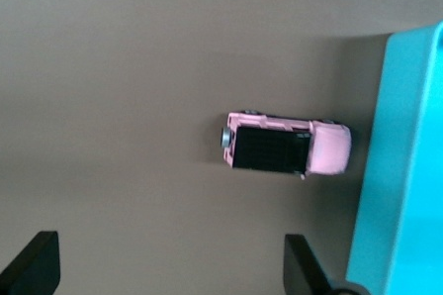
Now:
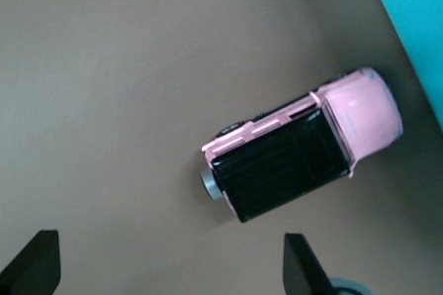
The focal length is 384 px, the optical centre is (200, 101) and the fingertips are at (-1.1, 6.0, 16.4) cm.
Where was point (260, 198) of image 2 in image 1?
[250, 161]
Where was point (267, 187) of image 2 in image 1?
[257, 157]
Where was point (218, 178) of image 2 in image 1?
[234, 137]
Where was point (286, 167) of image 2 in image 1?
[273, 153]
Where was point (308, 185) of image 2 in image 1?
[279, 169]
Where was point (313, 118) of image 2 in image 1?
[304, 137]
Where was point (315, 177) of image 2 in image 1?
[285, 167]
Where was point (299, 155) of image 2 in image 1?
[285, 151]
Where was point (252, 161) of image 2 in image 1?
[259, 139]
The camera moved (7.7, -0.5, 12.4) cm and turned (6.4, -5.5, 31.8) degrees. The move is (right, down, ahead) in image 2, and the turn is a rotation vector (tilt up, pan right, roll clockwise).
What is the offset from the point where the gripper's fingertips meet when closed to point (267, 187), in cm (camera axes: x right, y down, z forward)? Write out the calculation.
In image 1: (257, 157)
Lens distortion: small
Corrected for the turn = (257, 157) rotated by (-6.4, 5.5, -31.8) degrees = (329, 151)
Disparity in x = 329 − 267 = 62 px
Pixels from centre = 329 − 200 = 129 px
Depth = (focal length × move right − pixels from centre × move ahead) / disparity = (384 × 7.7 − 129 × 12.4) / 62 = (2956.8 − 1599.6) / 62 = 1357.2 / 62 = 21.9 cm
Right of the camera = (x − centre x) × depth / focal length = (267 − 200) × 21.9 / 384 = 3.8 cm
Down from the camera = (y − centre y) × depth / focal length = (187 − 101) × 21.9 / 384 = 4.9 cm
From the fingertips = (right, down, depth) − fingertips = (3.8, 4.9, 21.9) − (-1.1, 6.0, 16.4) = (4.9, -1.1, 5.5) cm
If I closed now, would that point be between the fingertips? no
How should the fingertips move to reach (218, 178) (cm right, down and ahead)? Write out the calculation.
In image 1: (234, 137)
Lens distortion: small
Corrected for the turn = (234, 137) rotated by (-6.4, 5.5, -31.8) degrees = (297, 145)
Disparity in x = 297 − 218 = 79 px
Pixels from centre = 297 − 200 = 97 px
Depth = (focal length × move right − pixels from centre × move ahead) / disparity = (384 × 7.7 − 97 × 12.4) / 79 = (2956.8 − 1202.8) / 79 = 1754 / 79 = 22.2 cm
Right of the camera = (x − centre x) × depth / focal length = (218 − 200) × 22.2 / 384 = 1.0 cm
Down from the camera = (y − centre y) × depth / focal length = (178 − 101) × 22.2 / 384 = 4.5 cm
From the fingertips = (right, down, depth) − fingertips = (1.0, 4.5, 22.2) − (-1.1, 6.0, 16.4) = (2.1, -1.5, 5.8) cm
If I closed now, would that point be between the fingertips? no
